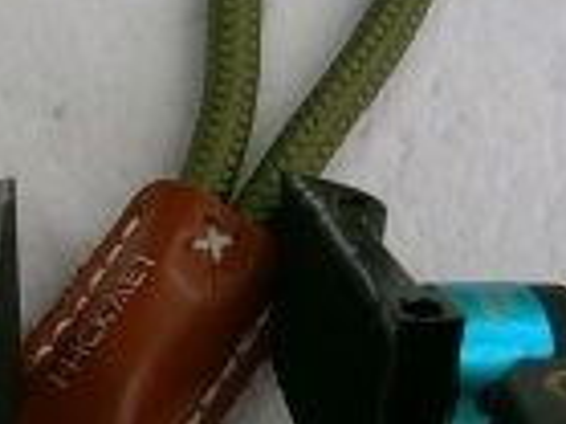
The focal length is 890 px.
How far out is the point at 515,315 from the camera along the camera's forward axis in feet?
0.285

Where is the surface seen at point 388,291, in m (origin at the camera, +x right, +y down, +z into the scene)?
(0.009, 0.007, 0.079)

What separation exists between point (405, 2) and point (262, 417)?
0.191 ft

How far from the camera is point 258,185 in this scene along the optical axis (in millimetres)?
112

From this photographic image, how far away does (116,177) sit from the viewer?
0.371 ft

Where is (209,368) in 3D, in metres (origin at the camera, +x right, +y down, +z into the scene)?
(-0.008, 0.017, 0.093)

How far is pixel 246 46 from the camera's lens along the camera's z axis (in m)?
0.119

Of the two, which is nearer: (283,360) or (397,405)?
(397,405)

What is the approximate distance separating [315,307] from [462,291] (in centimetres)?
1.4

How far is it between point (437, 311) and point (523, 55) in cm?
6.6

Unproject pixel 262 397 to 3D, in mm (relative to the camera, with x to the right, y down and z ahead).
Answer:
(-3, 22, 108)

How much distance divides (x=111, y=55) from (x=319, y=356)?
0.053 metres

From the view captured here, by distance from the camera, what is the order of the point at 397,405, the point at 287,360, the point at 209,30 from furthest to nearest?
the point at 209,30, the point at 287,360, the point at 397,405

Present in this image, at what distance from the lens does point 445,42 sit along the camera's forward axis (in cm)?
13.2

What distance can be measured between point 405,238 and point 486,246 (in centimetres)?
1.1

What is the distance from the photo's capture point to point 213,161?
0.370ft

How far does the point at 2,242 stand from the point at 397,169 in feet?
0.191

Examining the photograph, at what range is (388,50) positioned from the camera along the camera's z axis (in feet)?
0.406

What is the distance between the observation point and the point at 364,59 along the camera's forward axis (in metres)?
0.122

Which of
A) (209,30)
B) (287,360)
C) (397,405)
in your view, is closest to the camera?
(397,405)

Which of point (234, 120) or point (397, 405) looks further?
point (234, 120)

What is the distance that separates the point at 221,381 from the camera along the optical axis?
9.6cm

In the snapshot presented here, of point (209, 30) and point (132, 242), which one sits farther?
point (209, 30)
